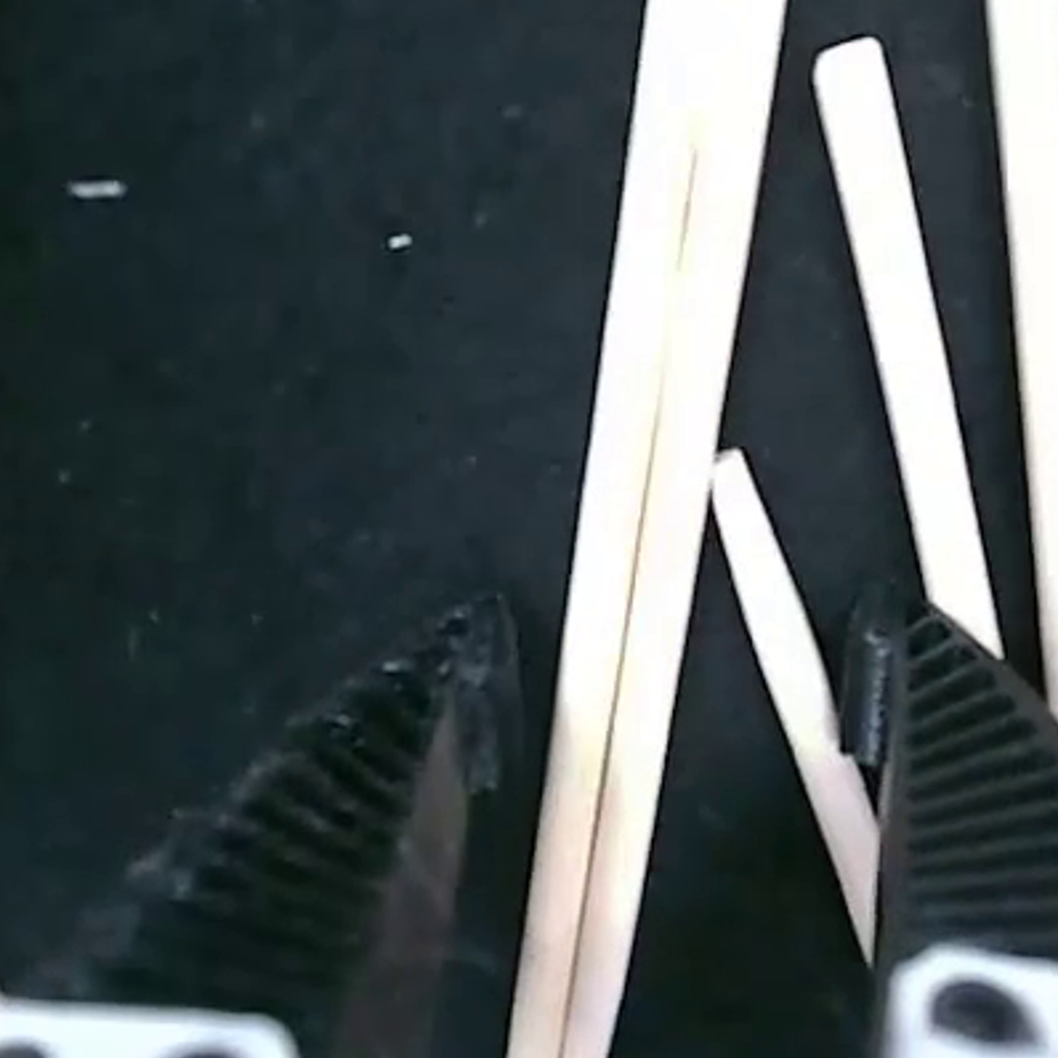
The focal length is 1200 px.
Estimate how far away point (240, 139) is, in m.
0.102
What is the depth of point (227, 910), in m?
0.088
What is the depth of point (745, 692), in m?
0.119
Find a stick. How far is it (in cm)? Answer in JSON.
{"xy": [851, 78], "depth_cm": 10.2}
